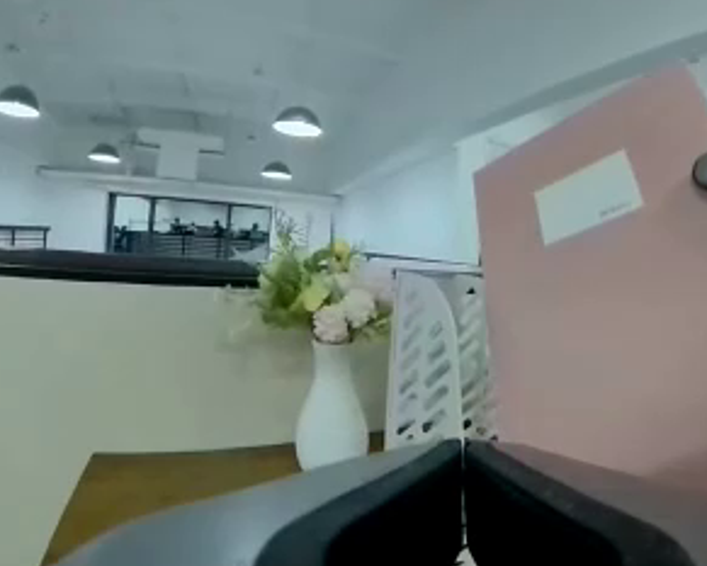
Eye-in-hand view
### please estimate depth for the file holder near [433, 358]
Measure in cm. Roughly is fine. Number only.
33

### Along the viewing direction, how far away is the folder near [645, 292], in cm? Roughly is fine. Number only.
18

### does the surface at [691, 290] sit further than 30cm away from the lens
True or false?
False

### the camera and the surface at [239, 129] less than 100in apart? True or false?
False

